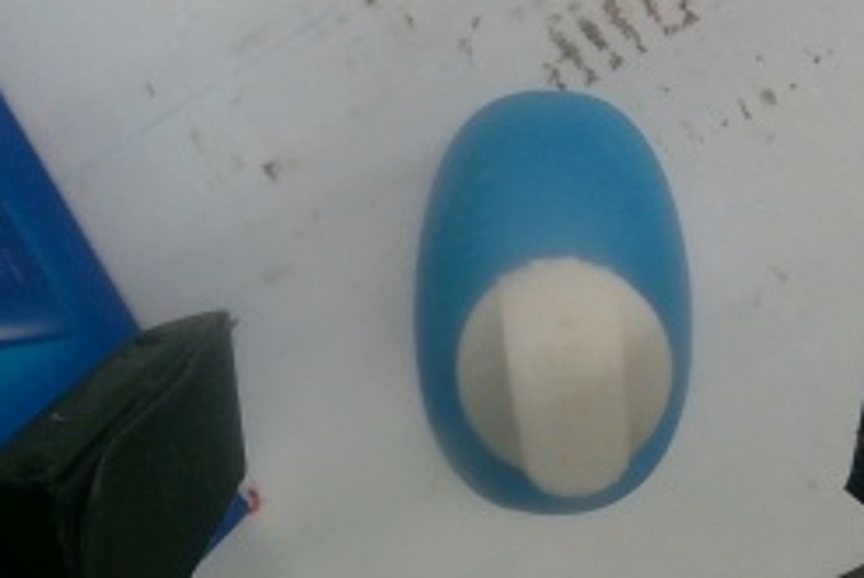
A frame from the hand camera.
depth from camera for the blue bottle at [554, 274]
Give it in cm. ~11.5 cm
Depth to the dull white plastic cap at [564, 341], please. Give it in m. ~0.108 m
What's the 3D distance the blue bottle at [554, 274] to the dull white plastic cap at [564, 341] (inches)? ~0.5 in
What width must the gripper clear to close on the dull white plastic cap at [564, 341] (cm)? ~3.2 cm
